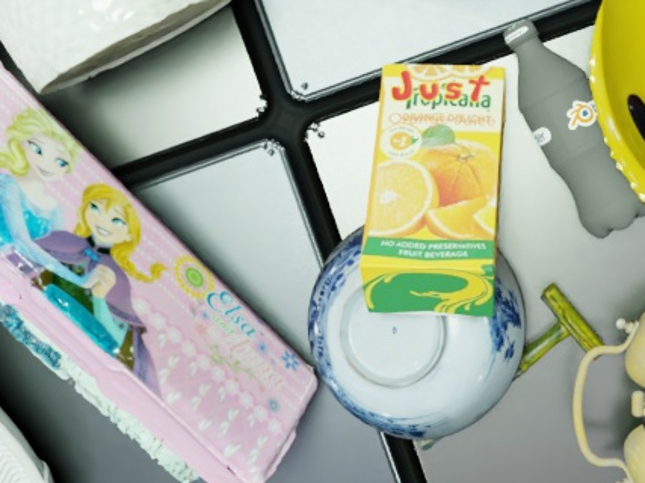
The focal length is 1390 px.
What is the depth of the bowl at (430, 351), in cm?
66.9
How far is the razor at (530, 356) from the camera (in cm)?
69.4
